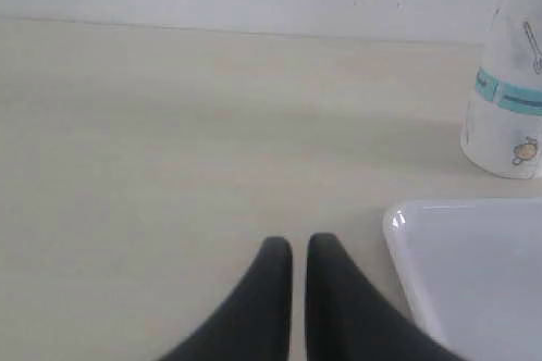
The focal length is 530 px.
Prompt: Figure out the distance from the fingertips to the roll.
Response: 33.8 cm

